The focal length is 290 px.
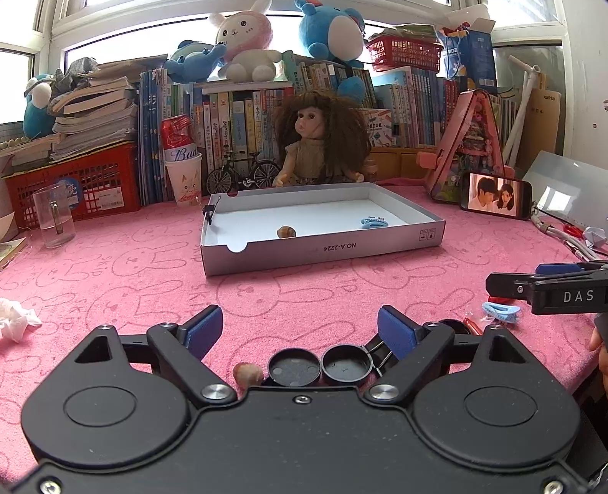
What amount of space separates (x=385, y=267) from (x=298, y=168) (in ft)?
1.089

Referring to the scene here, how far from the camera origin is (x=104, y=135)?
1.476 feet

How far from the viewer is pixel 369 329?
0.712 feet

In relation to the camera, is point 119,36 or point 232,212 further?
point 119,36

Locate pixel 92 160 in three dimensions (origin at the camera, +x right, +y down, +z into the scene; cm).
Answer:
(-44.5, -17.9, 46.2)

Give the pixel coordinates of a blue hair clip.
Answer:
[374,222]

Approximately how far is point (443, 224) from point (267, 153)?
43.5 cm

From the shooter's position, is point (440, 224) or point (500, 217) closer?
point (440, 224)

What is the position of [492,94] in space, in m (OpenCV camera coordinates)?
(0.591, -0.472, 0.656)

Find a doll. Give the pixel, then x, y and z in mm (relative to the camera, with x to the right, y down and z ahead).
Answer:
[319,140], at (32, -211, 540)

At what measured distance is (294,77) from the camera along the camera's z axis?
0.592 m

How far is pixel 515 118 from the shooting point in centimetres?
65.1

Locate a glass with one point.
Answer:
[55, 217]

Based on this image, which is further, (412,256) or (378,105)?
(378,105)

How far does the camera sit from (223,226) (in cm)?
41.4

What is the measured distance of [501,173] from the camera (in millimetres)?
477

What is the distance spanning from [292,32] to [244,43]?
0.593 ft

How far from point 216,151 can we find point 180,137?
0.419 feet

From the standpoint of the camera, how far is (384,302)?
0.248 metres

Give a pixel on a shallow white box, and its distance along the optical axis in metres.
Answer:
(381, 249), 0.330 metres

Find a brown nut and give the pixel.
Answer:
(286, 231)

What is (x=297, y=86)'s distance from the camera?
1.960 feet
